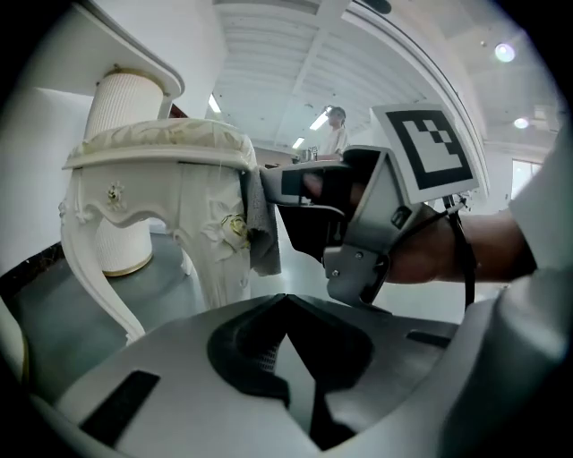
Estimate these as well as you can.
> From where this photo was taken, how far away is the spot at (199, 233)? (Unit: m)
Close to 0.107 metres.
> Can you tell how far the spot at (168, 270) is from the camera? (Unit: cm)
44.6 centimetres from the camera.
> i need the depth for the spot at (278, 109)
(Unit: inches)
Maybe 116.1 inches.
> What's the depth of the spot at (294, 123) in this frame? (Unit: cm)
Depth: 362.8 centimetres.
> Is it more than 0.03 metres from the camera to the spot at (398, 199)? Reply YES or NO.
YES
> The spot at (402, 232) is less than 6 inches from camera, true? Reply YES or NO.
YES
